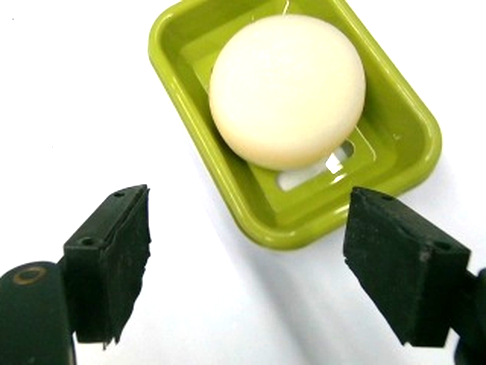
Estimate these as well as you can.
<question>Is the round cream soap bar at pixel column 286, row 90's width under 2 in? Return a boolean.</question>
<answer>False</answer>
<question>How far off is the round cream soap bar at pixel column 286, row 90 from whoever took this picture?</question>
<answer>5.2 in</answer>
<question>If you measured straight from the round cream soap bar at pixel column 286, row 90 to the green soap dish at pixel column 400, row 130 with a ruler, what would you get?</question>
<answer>2.3 in</answer>
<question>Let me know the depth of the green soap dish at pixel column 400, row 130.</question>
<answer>5.8 in</answer>
